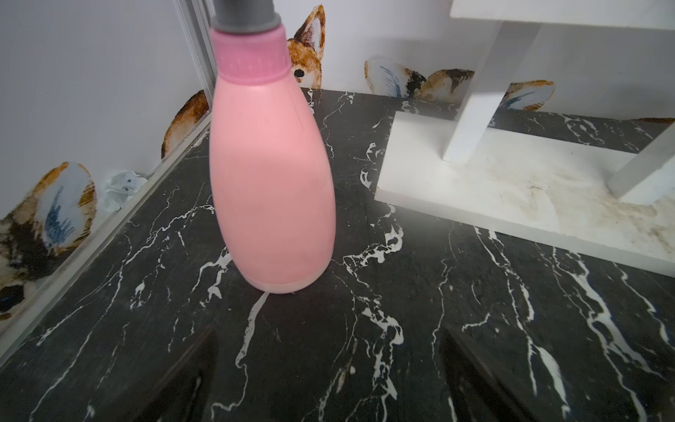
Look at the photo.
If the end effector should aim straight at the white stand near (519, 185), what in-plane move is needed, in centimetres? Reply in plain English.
That's 19 cm right and 0 cm up.
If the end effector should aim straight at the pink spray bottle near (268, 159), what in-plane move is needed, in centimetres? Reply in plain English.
That's 3 cm left and 6 cm up.
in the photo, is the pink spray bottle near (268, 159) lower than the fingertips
No.
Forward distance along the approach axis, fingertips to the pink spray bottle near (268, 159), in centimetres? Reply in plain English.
The pink spray bottle near (268, 159): 4 cm.
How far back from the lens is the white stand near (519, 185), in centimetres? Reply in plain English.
Its depth is about 23 cm.
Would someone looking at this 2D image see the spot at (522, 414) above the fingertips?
No.
